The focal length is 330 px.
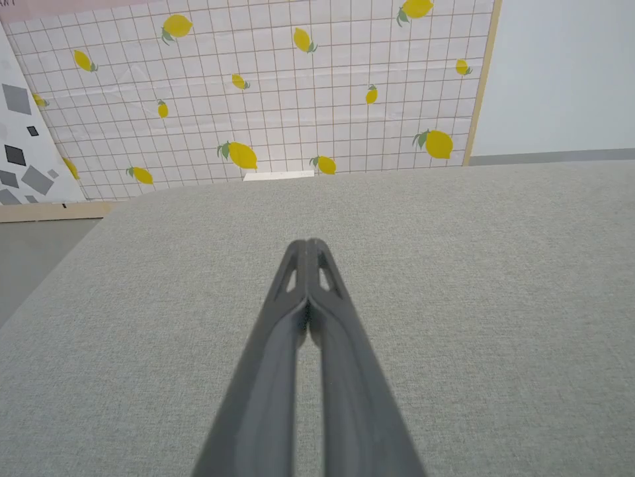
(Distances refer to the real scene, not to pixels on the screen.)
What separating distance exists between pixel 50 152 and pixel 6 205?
12.81 inches

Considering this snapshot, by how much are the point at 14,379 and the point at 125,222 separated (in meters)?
0.228

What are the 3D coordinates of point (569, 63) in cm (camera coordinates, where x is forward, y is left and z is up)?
(100.0, -78.1, 54.2)

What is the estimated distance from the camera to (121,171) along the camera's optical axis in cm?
97.0

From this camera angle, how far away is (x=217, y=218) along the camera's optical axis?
0.397m

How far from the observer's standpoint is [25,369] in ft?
0.808

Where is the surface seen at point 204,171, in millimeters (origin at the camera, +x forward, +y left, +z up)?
(983, 352, 210)

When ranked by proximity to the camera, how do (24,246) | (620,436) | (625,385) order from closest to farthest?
1. (620,436)
2. (625,385)
3. (24,246)

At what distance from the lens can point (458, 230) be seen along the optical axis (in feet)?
1.124

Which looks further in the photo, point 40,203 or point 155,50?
point 40,203

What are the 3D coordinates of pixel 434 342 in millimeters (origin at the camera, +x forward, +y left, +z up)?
(244, -86, -76)

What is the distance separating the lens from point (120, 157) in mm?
943

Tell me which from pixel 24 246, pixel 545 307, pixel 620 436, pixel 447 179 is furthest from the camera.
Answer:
pixel 24 246

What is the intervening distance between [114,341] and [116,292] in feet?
0.206

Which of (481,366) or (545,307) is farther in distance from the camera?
(545,307)

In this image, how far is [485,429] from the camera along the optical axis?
20.2cm

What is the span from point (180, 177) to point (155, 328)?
821 mm

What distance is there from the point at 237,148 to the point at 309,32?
0.364 meters

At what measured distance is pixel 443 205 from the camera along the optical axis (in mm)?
387

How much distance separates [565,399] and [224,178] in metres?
0.946

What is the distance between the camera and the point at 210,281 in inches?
11.99

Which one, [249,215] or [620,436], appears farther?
[249,215]

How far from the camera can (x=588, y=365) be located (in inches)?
8.92
